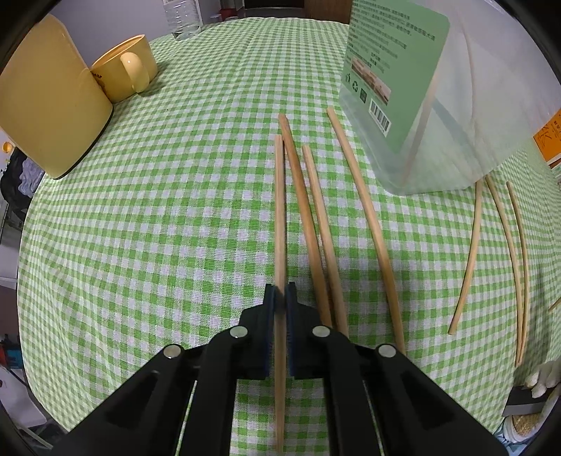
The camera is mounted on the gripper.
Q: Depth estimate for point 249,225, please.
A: Approximately 14.6 cm.
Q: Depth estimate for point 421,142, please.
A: Approximately 9.7 cm.
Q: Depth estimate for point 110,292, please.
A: Approximately 12.9 cm.
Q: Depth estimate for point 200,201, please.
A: Approximately 15.1 cm.
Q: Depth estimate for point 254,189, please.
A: Approximately 15.4 cm.
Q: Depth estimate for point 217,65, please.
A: Approximately 21.6 cm.
